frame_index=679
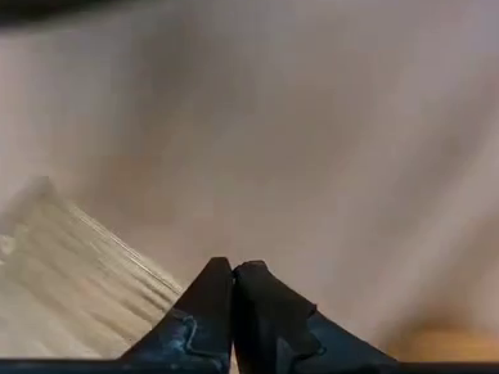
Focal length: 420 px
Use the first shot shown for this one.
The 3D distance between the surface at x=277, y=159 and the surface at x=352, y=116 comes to 32 millimetres.
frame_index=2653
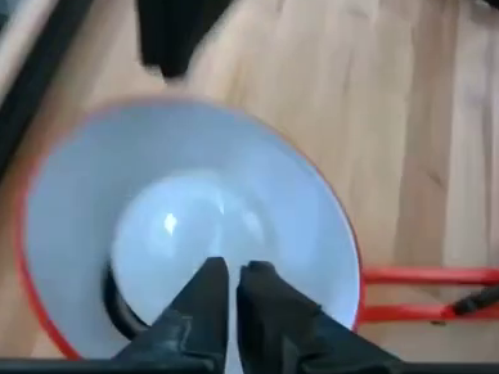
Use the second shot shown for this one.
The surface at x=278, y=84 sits 328 millimetres from the camera.
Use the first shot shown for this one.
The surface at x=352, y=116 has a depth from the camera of 162 millimetres.
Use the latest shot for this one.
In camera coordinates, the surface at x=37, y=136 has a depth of 247 millimetres.
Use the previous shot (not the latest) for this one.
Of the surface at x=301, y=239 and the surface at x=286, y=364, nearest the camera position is the surface at x=286, y=364.
